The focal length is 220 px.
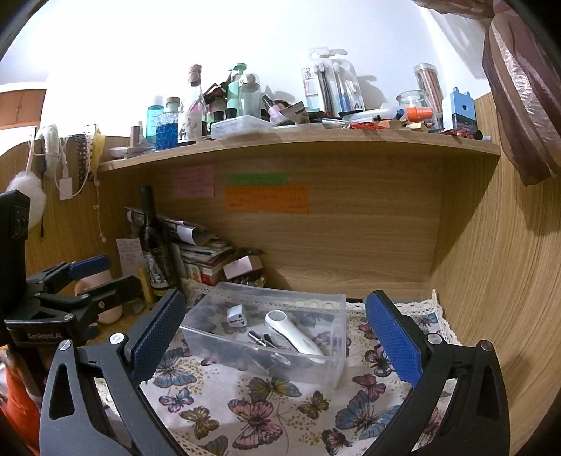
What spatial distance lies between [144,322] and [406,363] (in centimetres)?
11.0

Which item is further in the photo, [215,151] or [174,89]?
[174,89]

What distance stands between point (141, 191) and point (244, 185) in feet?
0.79

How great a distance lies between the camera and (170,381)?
25.4cm

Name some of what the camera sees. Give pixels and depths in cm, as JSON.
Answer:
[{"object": "box", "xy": [326, 365], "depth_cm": 23.9}]

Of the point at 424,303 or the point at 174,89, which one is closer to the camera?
the point at 424,303

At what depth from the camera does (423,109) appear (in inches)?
8.33

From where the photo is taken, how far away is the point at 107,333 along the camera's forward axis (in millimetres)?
339

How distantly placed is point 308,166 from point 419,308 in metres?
0.40

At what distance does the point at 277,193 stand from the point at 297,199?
0.05m

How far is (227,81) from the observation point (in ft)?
1.26

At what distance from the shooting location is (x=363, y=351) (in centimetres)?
31.1

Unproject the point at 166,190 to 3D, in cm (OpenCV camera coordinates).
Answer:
(-32.3, -12.4, 58.1)

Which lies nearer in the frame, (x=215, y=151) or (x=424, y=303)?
(x=215, y=151)

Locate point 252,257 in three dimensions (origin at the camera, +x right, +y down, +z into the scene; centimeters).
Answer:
(-5.3, 5.8, 50.5)

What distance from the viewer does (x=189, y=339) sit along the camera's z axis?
30.4cm

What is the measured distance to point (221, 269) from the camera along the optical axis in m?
0.50

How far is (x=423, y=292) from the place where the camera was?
17.30 inches
